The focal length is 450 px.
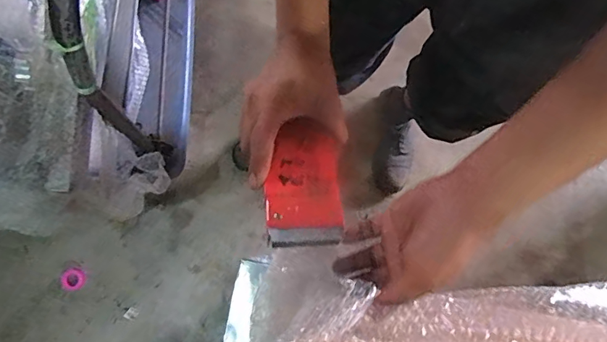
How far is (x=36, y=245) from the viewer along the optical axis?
1.13m

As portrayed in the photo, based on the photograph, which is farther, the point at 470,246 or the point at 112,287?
the point at 112,287

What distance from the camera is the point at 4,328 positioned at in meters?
1.10

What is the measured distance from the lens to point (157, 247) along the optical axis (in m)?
1.18

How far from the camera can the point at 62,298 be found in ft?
3.69

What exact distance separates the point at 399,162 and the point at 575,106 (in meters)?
0.91

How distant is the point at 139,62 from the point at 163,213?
0.44 m

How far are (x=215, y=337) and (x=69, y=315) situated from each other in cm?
37.7

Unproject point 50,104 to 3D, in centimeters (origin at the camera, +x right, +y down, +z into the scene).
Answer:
(-36.3, -9.5, 63.0)

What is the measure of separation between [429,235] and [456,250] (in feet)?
0.08

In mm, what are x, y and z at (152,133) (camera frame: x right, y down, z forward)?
(-343, -84, 1003)

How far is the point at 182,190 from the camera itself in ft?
3.99

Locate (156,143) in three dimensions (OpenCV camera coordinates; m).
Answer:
(-0.335, -0.063, 1.010)

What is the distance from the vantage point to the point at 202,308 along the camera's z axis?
116.8 centimetres

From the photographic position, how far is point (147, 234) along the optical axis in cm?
118.4

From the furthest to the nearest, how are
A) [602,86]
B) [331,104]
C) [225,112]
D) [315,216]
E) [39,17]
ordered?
[225,112]
[39,17]
[331,104]
[315,216]
[602,86]

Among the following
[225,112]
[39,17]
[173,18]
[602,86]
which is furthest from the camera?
[225,112]

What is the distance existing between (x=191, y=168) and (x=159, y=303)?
36.7cm

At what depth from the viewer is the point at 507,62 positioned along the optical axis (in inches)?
23.27

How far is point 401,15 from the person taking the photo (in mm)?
704

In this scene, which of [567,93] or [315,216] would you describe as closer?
[567,93]

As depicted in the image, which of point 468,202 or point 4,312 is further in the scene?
point 4,312

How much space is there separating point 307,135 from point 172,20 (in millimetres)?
787
